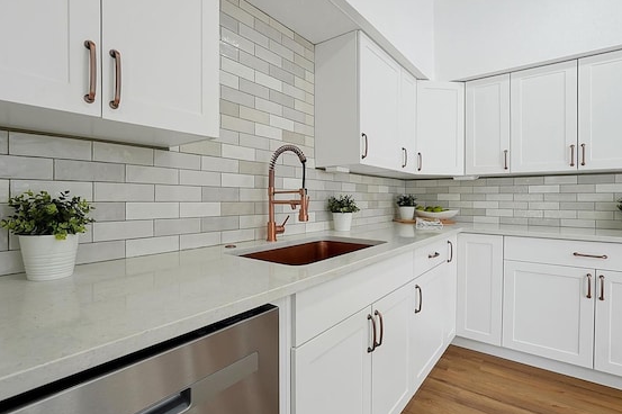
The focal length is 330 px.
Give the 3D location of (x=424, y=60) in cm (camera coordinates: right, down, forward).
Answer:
(89, -116, 264)

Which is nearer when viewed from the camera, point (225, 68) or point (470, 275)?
point (225, 68)

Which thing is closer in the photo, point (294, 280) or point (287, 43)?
point (294, 280)

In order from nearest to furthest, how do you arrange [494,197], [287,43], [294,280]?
[294,280] → [287,43] → [494,197]

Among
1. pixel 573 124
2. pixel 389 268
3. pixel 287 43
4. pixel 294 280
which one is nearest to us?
pixel 294 280

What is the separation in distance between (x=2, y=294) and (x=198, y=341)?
20.2 inches

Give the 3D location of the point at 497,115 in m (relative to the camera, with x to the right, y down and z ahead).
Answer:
(1.48, -0.73, 2.65)

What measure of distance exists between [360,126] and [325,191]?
493 millimetres

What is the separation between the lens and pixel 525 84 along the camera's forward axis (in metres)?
2.53

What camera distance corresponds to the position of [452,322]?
2.47 m

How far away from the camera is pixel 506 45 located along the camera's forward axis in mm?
2557

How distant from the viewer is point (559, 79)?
7.91 ft

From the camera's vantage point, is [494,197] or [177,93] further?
[494,197]

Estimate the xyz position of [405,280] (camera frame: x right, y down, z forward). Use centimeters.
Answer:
(47, 37, 164)

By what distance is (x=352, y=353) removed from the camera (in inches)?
46.7

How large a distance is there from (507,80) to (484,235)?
1228 mm

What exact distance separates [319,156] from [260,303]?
1.48 metres

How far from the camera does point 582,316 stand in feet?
6.97

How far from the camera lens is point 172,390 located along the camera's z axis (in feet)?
1.94

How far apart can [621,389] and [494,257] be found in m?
1.04

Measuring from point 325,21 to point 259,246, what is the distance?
4.29ft

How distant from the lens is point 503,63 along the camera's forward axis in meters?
2.57

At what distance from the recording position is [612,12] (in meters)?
2.21
